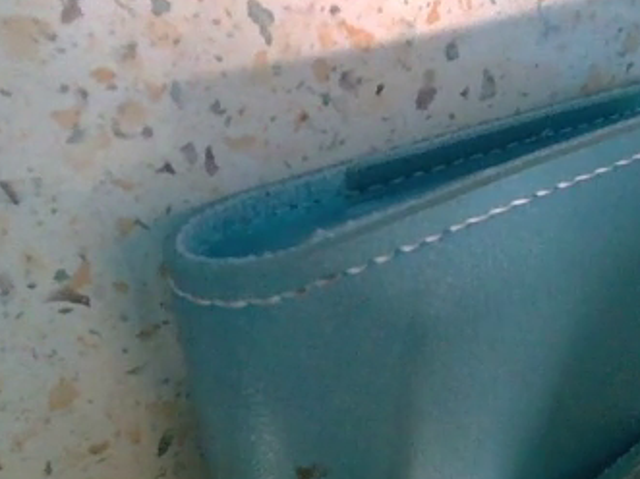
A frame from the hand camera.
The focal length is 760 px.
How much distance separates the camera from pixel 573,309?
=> Approx. 9.0 centimetres.
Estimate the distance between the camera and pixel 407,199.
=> Approx. 7.6 centimetres.
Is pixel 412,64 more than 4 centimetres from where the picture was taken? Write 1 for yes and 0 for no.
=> 1
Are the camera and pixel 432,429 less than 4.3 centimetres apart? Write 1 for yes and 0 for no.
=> 0
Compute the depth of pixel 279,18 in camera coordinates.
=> Approx. 7.6 centimetres.
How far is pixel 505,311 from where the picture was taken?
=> Approx. 8.3 centimetres.
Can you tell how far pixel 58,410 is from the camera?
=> Approx. 7.5 centimetres.
